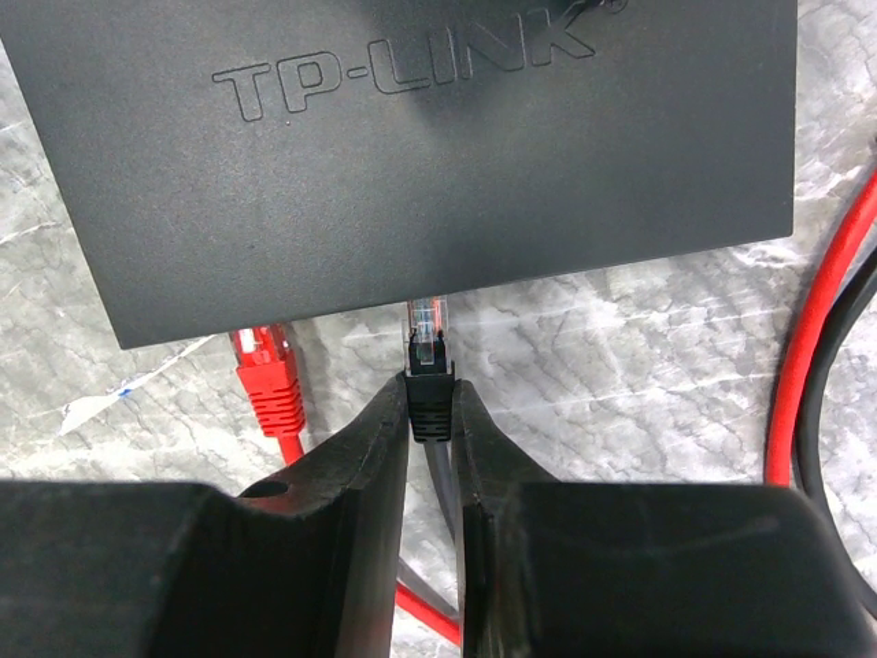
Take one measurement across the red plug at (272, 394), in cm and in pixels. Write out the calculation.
Actual size ≈ 1.3 cm
Edges: (249, 399), (299, 390)
Size in the image = √((299 − 249)² + (399 − 390)²) = 51 px
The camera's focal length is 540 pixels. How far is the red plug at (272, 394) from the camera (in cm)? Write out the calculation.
Distance = focal length × actual size ÷ size in the image = 540 × 1.3 ÷ 51 = 13.8 cm
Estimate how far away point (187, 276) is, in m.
0.12
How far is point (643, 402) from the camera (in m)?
0.16
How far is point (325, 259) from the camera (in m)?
0.12
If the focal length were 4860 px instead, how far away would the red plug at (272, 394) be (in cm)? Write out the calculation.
Distance = focal length × actual size ÷ size in the image = 4860 × 1.3 ÷ 51 = 123.9 cm
